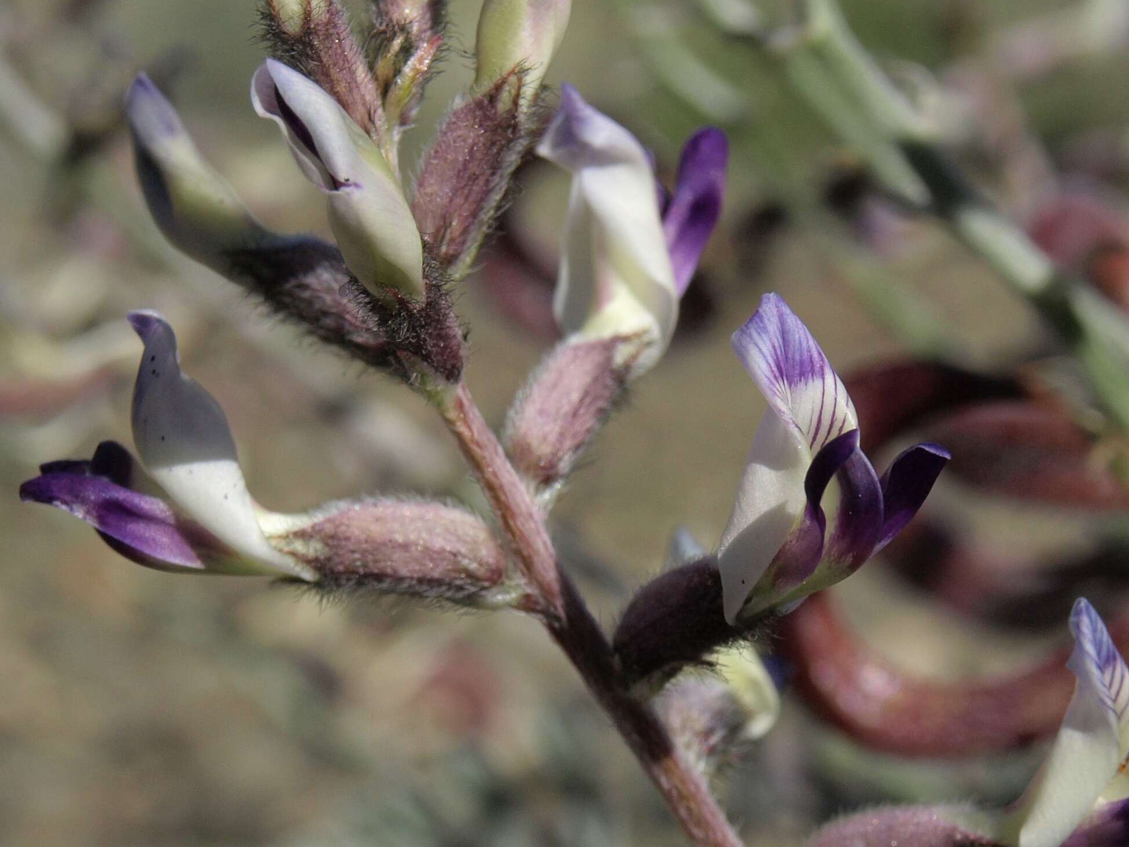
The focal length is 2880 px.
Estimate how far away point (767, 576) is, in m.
0.094
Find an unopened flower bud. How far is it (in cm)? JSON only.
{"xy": [346, 180], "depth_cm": 9.0}
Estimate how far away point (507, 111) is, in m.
0.097
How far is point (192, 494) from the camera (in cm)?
9.5
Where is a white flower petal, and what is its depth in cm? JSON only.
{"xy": [609, 232], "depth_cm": 10.5}
